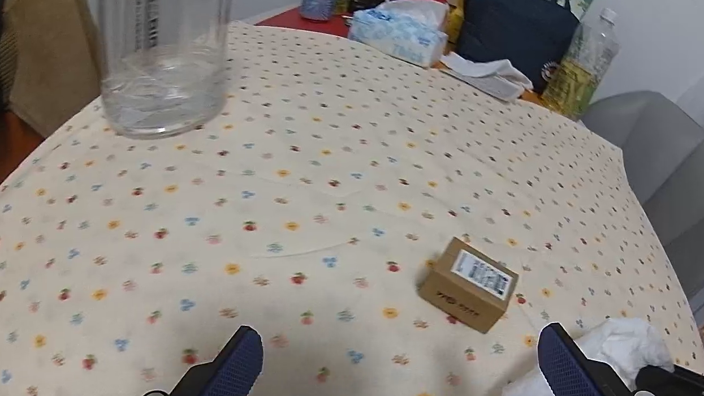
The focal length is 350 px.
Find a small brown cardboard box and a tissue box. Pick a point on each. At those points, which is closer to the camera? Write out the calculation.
Small brown cardboard box: at (466, 283), depth ≈ 17.9 cm
Tissue box: at (393, 33), depth ≈ 45.4 cm
Compare the depths: 17.9 < 45.4
Closer: small brown cardboard box
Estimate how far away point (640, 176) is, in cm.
63.6
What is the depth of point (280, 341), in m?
0.15
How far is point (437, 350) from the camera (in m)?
0.18
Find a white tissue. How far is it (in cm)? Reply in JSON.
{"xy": [629, 344], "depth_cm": 15.8}
